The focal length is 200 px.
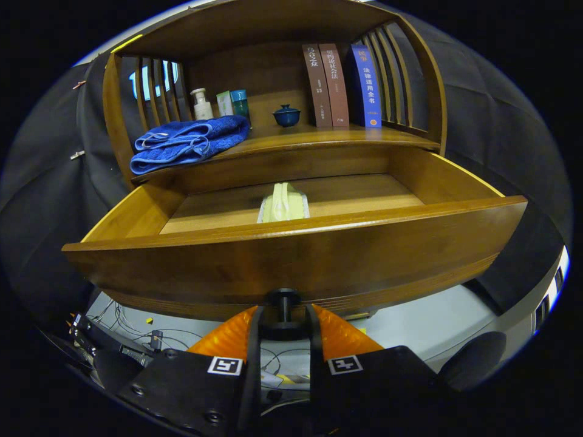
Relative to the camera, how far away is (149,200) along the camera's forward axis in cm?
29.3

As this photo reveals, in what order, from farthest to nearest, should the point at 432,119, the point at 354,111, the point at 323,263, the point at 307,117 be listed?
1. the point at 307,117
2. the point at 354,111
3. the point at 432,119
4. the point at 323,263

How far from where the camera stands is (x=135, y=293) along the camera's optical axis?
0.142 meters

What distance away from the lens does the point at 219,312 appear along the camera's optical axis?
0.142 m

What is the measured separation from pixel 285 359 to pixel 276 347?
3.32 inches

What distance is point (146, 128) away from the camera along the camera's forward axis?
0.935ft

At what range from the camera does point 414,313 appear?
2.262ft

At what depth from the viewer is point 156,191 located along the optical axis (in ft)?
1.027

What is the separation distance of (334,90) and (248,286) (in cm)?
44.2

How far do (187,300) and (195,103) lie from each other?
0.505 metres

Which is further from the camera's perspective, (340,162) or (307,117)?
(307,117)

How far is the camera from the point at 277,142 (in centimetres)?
27.7

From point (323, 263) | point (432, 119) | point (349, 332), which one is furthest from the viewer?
point (432, 119)

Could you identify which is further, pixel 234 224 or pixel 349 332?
pixel 234 224

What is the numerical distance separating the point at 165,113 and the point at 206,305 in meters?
0.489

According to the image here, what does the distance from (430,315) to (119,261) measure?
1.082m

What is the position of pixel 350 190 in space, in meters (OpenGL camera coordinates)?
(0.109, 0.060, -0.354)

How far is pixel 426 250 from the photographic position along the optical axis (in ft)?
0.378

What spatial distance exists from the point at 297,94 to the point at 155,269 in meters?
0.583

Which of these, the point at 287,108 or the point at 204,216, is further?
the point at 287,108

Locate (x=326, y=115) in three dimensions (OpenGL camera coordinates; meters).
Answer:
(0.077, 0.259, -0.375)

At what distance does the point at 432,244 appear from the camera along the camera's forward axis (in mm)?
112

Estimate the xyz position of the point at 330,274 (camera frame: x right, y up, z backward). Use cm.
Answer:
(2.5, -4.1, -12.2)
